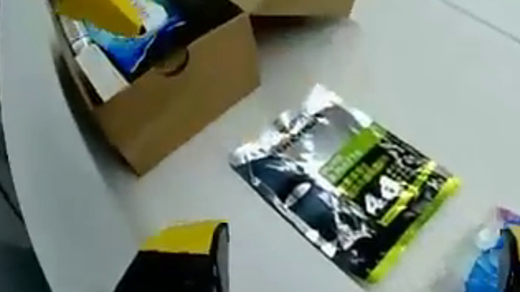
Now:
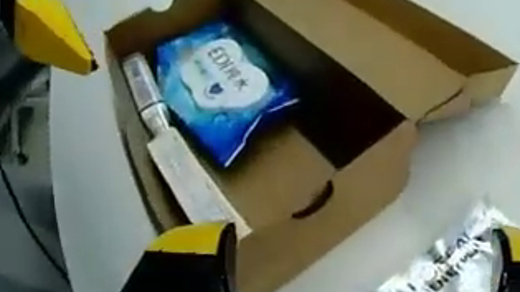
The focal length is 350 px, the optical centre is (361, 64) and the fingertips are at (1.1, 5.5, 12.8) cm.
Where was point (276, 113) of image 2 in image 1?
[168, 32]
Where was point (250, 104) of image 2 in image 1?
[150, 29]
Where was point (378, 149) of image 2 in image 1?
[222, 32]
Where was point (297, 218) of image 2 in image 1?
[166, 77]
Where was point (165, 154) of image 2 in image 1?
[89, 62]
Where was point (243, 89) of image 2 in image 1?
[147, 20]
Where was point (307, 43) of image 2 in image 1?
out of view
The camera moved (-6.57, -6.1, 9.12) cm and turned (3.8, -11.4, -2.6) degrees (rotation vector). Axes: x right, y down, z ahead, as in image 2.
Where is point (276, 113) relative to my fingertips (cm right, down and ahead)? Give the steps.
In image 1: (168, 32)
Lens distortion: too large to triangulate
Estimated depth ~ 29.2 cm
Right of the camera ~ -7.3 cm
Down from the camera ~ 4.1 cm
Offset = (right, down, depth) - fingertips = (-7.3, 4.1, 29.2) - (1.1, 5.5, 12.8) = (-8.4, -1.4, 16.4) cm
Would the fingertips close on that exact spot? no
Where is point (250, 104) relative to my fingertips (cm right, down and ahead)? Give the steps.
In image 1: (150, 29)
Lens distortion: too large to triangulate
Estimated depth ~ 29.9 cm
Right of the camera ~ -9.9 cm
Down from the camera ~ 3.6 cm
Offset = (right, down, depth) - fingertips = (-9.9, 3.6, 29.9) - (1.1, 5.5, 12.8) = (-11.0, -1.9, 17.1) cm
Would the fingertips close on that exact spot? no
